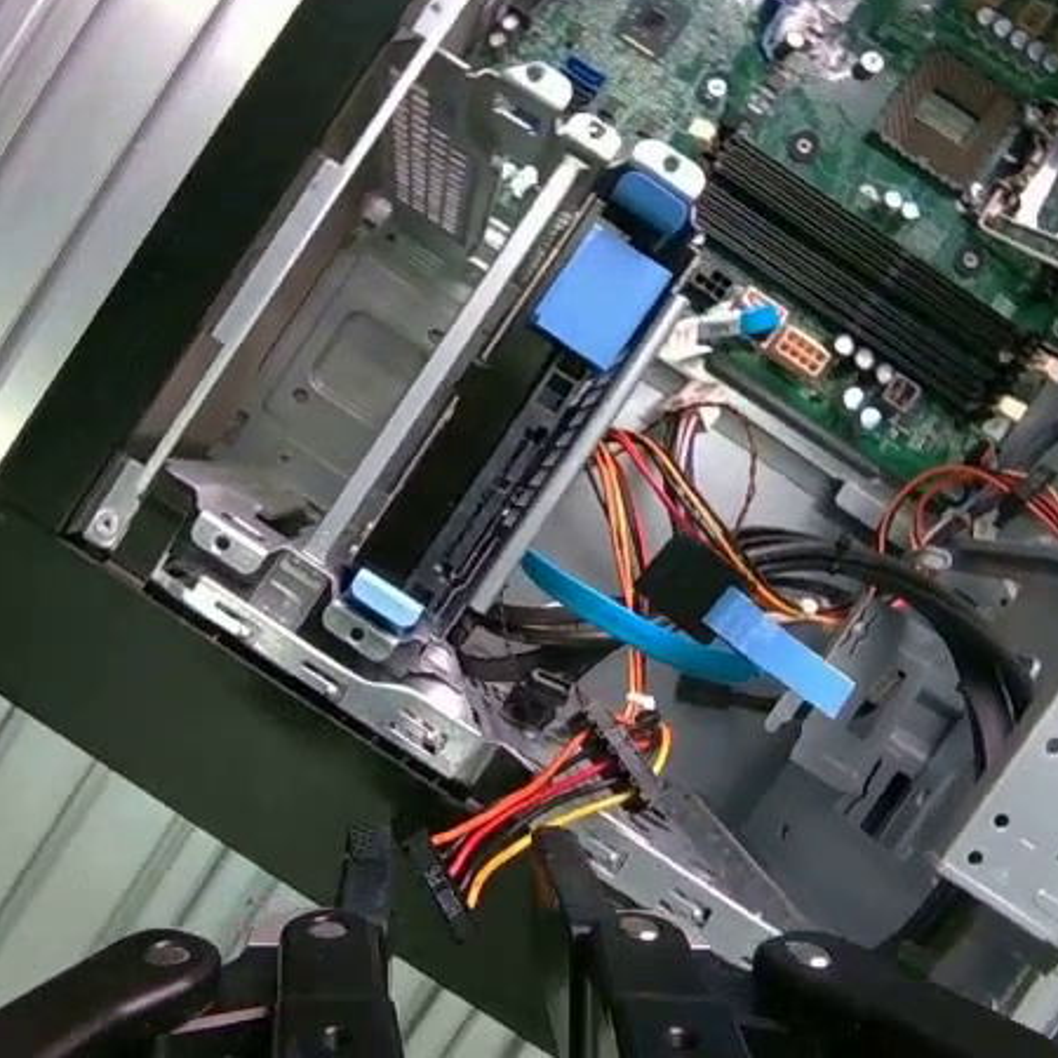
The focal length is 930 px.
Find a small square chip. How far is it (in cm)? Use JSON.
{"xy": [951, 118], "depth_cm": 34.1}
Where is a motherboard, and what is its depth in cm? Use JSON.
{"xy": [861, 83], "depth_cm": 34.2}
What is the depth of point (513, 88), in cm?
20.5
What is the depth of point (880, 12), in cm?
34.1
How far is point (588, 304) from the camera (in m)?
0.206
